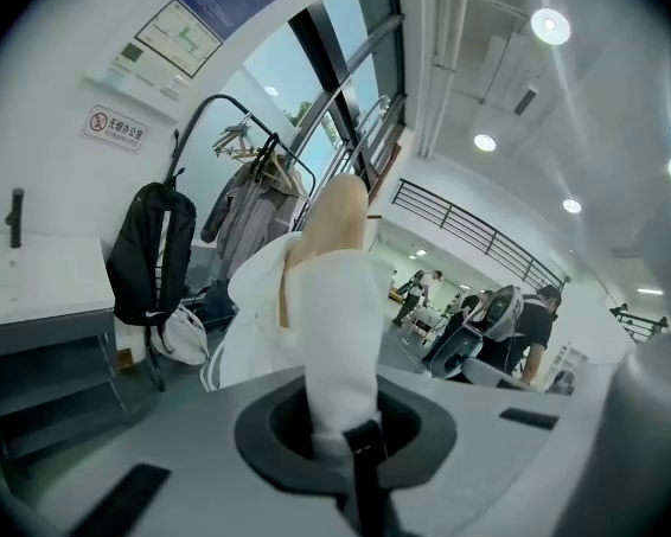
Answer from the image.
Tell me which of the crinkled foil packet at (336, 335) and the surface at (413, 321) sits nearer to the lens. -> not visible
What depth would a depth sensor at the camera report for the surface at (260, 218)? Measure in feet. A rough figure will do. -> about 3 feet
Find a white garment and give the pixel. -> (328, 318)
